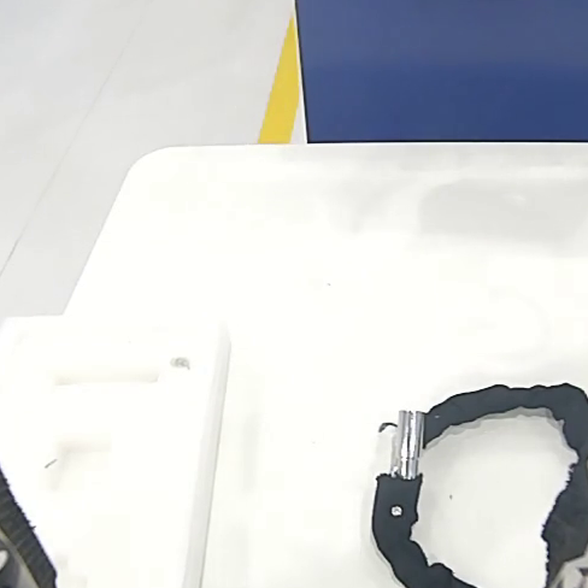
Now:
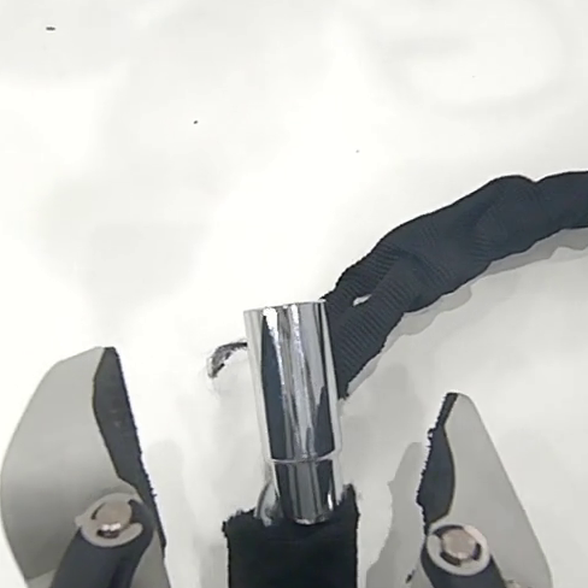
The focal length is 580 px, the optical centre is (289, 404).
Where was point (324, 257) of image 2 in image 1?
[426, 399]
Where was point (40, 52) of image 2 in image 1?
[324, 291]
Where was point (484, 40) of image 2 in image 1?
[512, 325]
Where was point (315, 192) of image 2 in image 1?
[428, 374]
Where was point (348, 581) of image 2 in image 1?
[413, 500]
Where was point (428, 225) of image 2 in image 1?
[466, 396]
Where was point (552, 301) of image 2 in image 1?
[510, 433]
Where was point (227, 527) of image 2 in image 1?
[377, 476]
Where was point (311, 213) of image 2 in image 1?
[424, 382]
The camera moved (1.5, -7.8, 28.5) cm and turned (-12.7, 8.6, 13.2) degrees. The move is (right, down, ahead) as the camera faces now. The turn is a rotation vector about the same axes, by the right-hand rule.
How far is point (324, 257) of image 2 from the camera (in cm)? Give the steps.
Same point in image 1: (426, 399)
Lens distortion: small
Without the rotation = (426, 399) rotated by (12.7, -8.6, -13.2) degrees = (320, 249)
Parallax in y = 249 − 257 = -8 px, too small to triangulate
Depth by eye ≈ 18.2 cm
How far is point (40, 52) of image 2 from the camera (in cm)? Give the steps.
Same point in image 1: (324, 291)
Lens distortion: too large to triangulate
Depth by eye ≈ 22.5 cm
